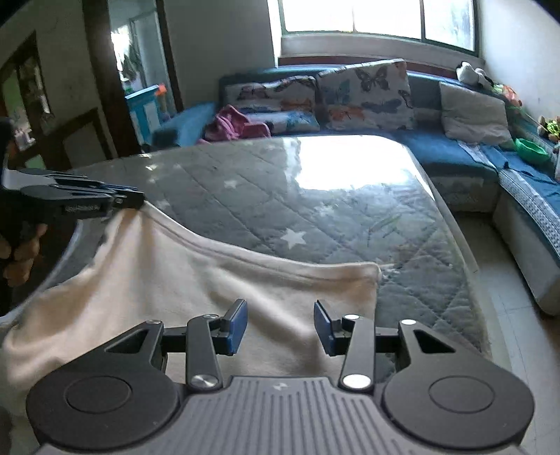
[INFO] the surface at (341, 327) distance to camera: 9.5 cm
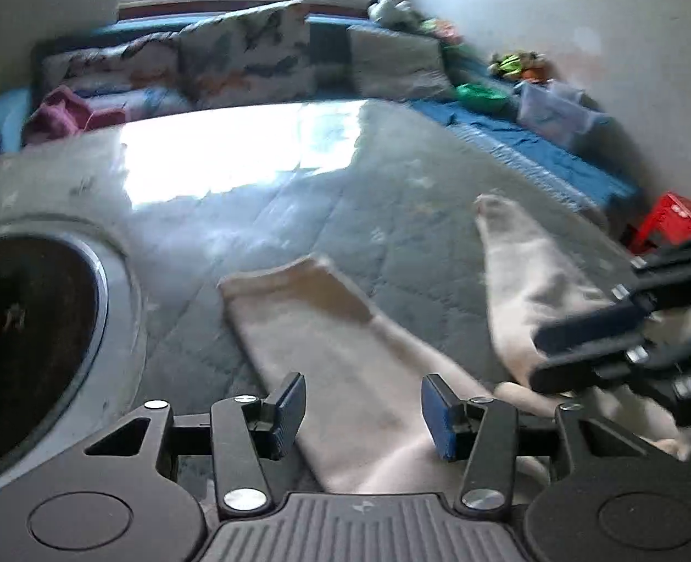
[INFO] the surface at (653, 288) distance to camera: 14.9 cm
